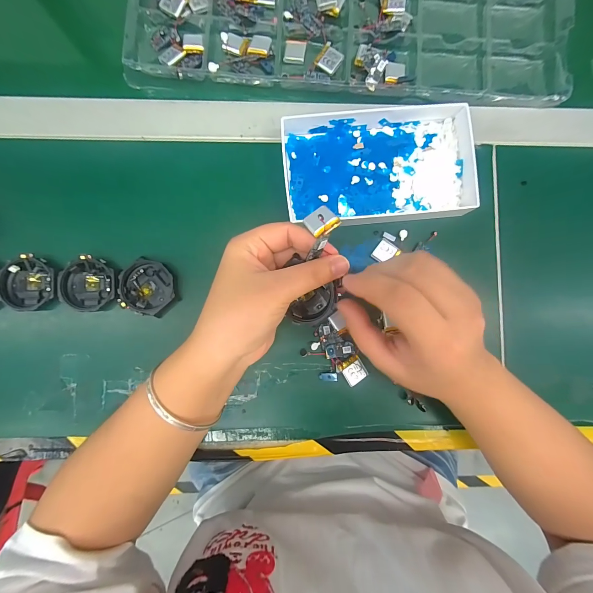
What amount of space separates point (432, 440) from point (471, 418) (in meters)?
0.066

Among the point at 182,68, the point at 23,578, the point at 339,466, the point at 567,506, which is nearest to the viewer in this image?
the point at 23,578

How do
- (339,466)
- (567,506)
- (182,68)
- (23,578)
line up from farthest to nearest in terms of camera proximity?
(339,466), (182,68), (567,506), (23,578)

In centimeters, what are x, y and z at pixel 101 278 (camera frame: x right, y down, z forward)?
(-18.2, -1.6, 26.4)

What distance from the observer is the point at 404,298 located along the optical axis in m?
0.154

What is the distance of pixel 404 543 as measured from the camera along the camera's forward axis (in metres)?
0.219

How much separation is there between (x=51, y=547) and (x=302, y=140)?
0.371 m

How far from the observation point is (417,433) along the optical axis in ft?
0.892

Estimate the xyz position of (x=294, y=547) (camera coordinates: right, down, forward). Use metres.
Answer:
(-0.002, 0.202, 0.228)

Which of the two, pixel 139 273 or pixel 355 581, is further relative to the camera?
pixel 139 273

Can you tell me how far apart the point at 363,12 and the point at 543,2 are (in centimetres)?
18.8

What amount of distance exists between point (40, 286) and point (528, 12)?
569mm

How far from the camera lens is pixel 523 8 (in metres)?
0.309

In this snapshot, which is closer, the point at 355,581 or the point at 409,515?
the point at 355,581

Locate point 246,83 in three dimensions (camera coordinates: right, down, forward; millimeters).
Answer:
(-51, -215, 286)

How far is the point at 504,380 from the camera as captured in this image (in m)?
0.216

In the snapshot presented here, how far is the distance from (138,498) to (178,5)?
43.7 centimetres

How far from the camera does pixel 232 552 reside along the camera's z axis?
0.682 feet

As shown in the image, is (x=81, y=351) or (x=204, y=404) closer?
(x=204, y=404)

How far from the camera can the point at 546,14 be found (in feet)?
0.967

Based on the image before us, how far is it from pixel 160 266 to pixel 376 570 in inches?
11.86

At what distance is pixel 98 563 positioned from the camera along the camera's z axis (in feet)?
0.611

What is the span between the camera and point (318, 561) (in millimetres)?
218
